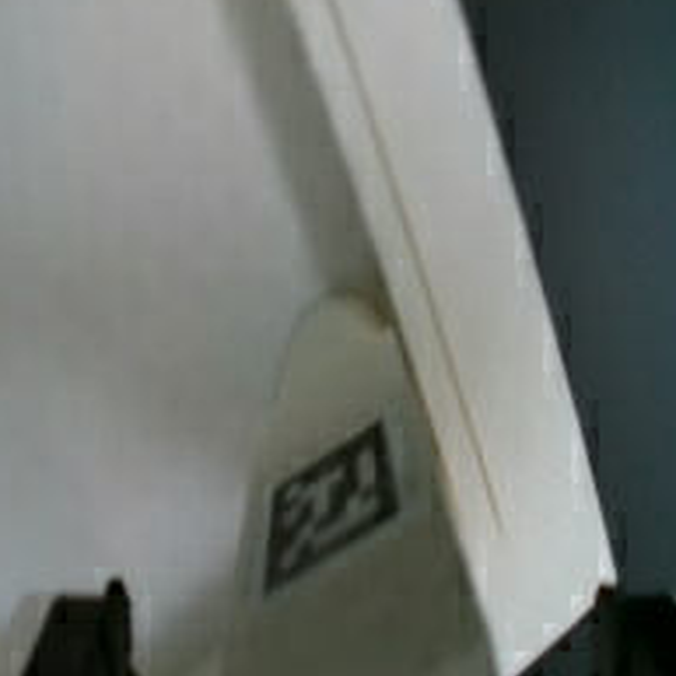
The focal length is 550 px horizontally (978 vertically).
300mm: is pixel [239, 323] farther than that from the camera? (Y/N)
N

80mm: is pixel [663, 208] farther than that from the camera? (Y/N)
Y

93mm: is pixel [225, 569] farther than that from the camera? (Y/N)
Y

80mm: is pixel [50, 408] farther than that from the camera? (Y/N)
Y

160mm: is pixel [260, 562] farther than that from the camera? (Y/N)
N

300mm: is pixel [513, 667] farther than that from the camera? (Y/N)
N

